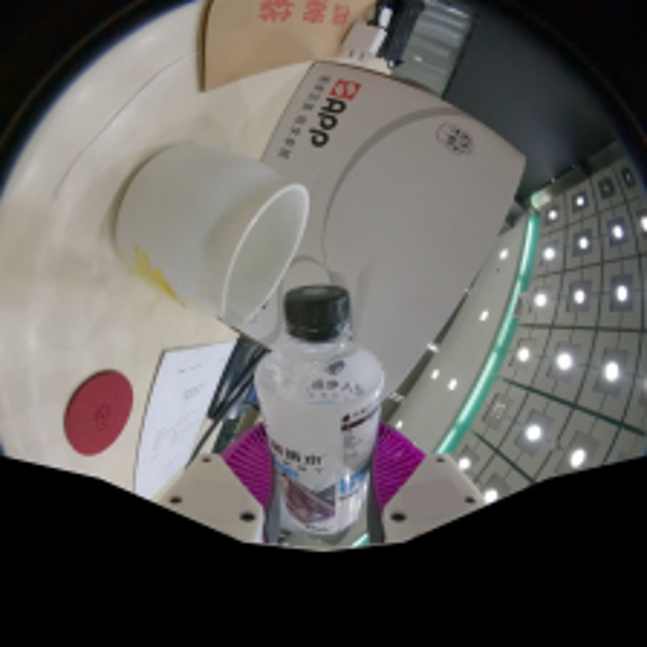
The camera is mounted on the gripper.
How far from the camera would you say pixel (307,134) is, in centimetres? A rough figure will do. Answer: 17 cm
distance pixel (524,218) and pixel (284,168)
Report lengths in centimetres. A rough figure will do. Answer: 481 cm
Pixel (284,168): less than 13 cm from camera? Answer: No
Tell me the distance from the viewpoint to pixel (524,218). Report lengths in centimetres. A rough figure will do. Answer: 302 cm
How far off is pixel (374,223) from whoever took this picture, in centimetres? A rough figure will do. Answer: 19 cm
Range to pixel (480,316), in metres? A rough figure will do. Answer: 3.60 m
